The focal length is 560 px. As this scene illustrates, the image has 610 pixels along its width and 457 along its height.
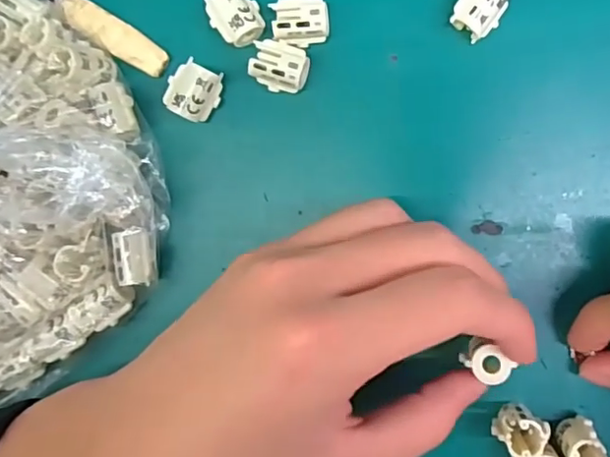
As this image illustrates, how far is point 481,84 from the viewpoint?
217mm

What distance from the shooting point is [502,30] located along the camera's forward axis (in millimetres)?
212

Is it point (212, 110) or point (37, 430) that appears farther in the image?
point (212, 110)

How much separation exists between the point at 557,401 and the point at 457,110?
0.409ft

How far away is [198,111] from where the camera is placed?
0.227m

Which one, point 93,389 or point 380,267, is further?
point 93,389

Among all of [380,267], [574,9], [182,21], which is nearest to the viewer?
[380,267]

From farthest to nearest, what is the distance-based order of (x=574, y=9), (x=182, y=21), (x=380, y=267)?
(x=182, y=21), (x=574, y=9), (x=380, y=267)

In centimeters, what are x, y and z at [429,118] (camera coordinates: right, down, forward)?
(5.2, -4.6, 22.3)

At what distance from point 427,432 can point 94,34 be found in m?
0.202

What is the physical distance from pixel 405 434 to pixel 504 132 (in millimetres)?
121

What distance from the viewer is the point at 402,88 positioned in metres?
0.224

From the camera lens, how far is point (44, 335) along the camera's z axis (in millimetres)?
239

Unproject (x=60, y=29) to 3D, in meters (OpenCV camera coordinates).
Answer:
(-0.096, -0.080, 0.227)

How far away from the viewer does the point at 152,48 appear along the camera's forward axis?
0.234 meters

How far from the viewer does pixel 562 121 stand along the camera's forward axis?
0.212 metres

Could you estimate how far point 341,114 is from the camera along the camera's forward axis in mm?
229

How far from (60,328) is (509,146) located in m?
0.193

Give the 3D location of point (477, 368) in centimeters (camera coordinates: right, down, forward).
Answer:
(6.2, 4.9, 19.7)

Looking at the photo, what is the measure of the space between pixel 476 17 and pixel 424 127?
0.048m

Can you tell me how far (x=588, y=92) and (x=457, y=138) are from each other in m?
0.056

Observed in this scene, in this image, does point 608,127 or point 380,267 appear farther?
point 608,127

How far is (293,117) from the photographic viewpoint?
0.755ft
